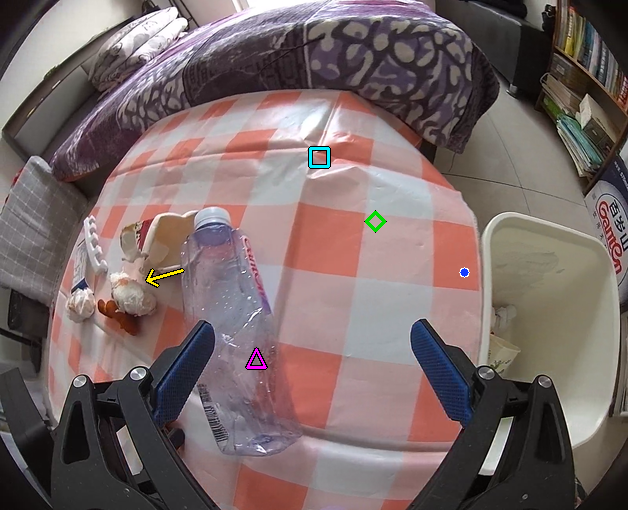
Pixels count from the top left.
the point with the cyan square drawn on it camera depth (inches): 8.7
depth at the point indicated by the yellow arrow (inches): 8.4
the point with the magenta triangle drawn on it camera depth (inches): 6.2
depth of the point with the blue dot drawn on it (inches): 6.1
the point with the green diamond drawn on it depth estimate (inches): 7.4
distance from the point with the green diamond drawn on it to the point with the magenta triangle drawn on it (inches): 5.5
